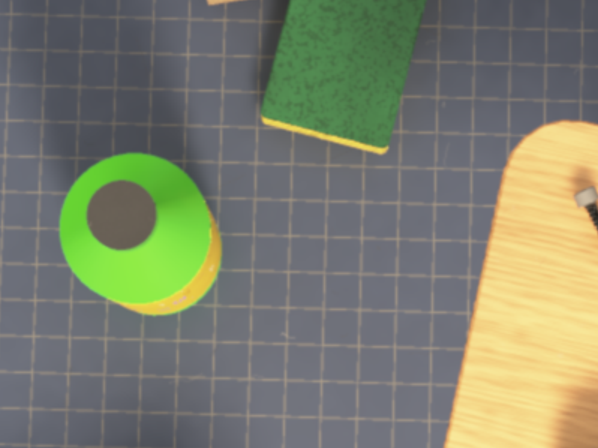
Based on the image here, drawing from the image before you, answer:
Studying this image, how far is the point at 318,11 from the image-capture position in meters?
1.059

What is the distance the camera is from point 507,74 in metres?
1.084

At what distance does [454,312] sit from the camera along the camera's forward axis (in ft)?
3.520

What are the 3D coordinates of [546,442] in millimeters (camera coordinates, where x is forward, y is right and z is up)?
(773, 94, -83)

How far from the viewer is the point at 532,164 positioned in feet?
2.565

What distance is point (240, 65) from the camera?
3.558 ft

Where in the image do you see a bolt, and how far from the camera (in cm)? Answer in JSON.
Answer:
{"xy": [595, 216], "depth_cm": 77.3}

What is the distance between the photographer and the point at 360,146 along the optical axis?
1069 millimetres

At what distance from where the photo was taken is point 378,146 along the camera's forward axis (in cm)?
105.4

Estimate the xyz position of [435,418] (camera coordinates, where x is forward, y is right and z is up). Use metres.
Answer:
(1.068, 0.072, -0.103)

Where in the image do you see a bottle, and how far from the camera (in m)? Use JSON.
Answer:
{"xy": [141, 234], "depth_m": 0.860}

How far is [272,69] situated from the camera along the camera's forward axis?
1058 millimetres
